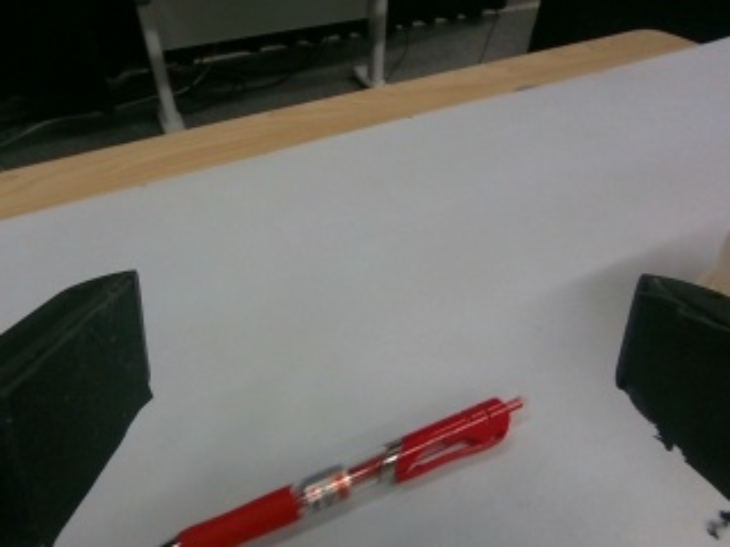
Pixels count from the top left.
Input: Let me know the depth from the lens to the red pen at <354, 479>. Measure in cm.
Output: about 17.2 cm
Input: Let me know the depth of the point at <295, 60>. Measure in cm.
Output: about 204.5 cm
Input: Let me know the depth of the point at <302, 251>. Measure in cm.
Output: about 26.6 cm
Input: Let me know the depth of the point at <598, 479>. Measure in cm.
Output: about 18.4 cm
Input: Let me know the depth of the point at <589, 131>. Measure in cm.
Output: about 37.3 cm
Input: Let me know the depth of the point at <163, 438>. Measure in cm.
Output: about 18.7 cm
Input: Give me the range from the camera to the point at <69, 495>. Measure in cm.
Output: about 6.7 cm
